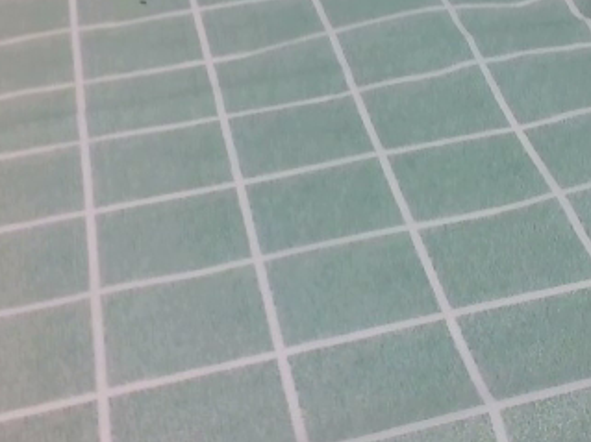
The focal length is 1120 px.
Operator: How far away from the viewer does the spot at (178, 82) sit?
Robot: 434 millimetres
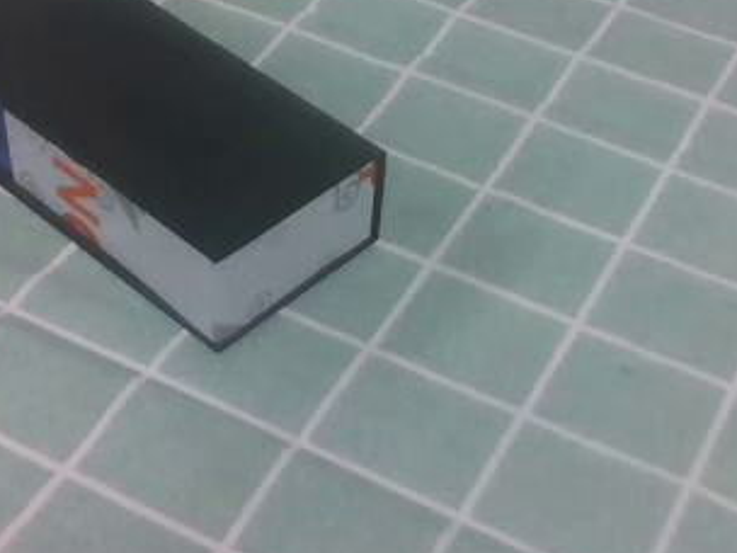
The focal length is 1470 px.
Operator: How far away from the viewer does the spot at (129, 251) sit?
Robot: 421 millimetres
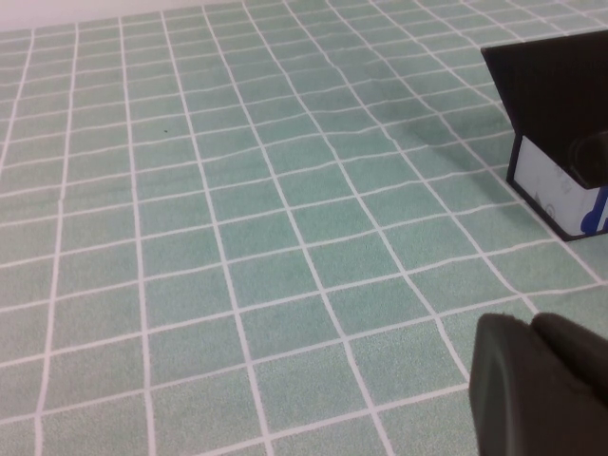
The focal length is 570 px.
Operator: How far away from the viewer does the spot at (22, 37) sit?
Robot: 680 millimetres
